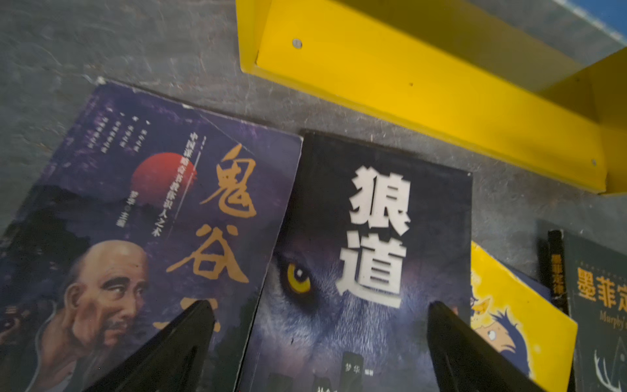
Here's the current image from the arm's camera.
Would turning the camera to the left make the red moon at x=153, y=177 drift toward the edge of the frame?
no
Does moving the red moon at x=153, y=177 to the image centre require decreasing its x-coordinate?
no
Starting from the middle of the photo, should the arm slide left or right to avoid the book at x=144, y=227?
right
